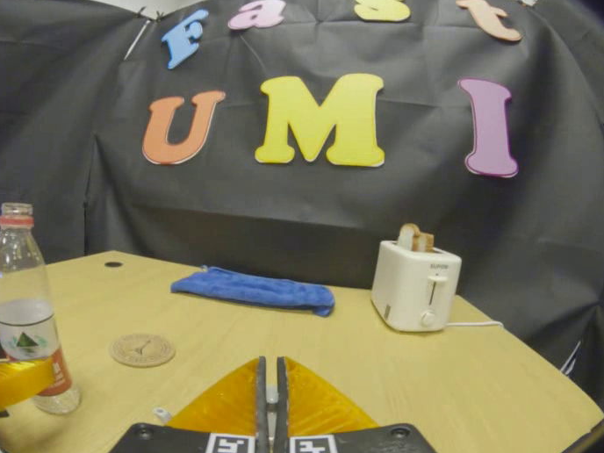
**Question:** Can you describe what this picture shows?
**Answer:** A gripper with orange fingers faces a light wooden table holding a plastic bottle, a round coaster, a folded blue cloth and a white toaster with bread in it, in front of a black backdrop with colourful letters.

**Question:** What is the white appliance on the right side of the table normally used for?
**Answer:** Toasting bread

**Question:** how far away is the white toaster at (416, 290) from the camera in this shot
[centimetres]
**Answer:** 43.8 centimeters

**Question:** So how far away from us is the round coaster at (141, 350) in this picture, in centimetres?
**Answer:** 29.6 centimeters

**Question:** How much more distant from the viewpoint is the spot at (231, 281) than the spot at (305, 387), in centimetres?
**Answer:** 50.4 centimeters

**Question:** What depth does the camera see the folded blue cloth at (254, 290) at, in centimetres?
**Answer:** 56.9 centimeters

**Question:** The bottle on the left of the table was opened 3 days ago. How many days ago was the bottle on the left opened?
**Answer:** It was opened 3 days ago.

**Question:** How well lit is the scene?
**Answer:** The scene is evenly and fairly brightly lit, with the tabletop clearly visible.

